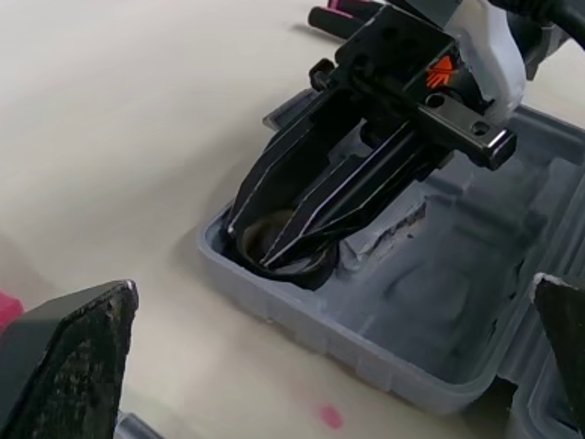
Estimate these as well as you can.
the point at 537,236 or the point at 39,423 nearer camera:
point at 39,423
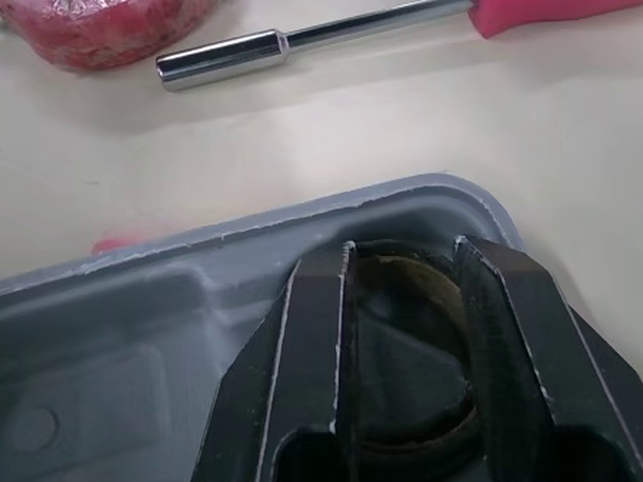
the point at 410,479 or the point at 639,178 nearer camera:
point at 410,479
